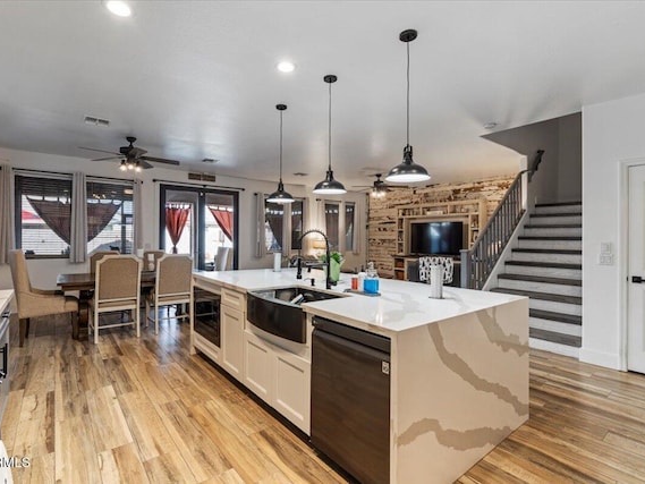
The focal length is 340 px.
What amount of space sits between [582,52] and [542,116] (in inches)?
59.0

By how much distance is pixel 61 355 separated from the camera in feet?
12.0

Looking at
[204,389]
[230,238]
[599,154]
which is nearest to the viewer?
[204,389]

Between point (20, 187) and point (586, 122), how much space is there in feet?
25.7

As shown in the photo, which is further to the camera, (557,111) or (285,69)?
(557,111)

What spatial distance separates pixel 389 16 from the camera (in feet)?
6.92

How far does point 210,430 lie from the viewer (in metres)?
2.33

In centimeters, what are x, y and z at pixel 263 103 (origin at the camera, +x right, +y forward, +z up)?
(-61, 349, 141)

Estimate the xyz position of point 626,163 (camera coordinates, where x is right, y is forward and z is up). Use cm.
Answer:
(298, 350, 77)

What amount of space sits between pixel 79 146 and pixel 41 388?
3.69 metres

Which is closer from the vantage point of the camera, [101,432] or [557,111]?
[101,432]

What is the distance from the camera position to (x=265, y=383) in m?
2.56

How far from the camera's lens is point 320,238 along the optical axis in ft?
29.9

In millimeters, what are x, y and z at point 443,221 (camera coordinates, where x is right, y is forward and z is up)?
(2851, 8242, 481)

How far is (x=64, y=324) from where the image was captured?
499cm

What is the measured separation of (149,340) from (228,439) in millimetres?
2576

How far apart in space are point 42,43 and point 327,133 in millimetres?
2935

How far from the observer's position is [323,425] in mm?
1977

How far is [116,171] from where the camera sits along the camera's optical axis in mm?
6160

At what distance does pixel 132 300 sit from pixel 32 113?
2416mm

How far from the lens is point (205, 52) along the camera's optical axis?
2496 millimetres

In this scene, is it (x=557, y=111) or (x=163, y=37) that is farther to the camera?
(x=557, y=111)

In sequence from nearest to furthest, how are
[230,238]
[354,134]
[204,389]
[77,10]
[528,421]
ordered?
[77,10] < [528,421] < [204,389] < [354,134] < [230,238]
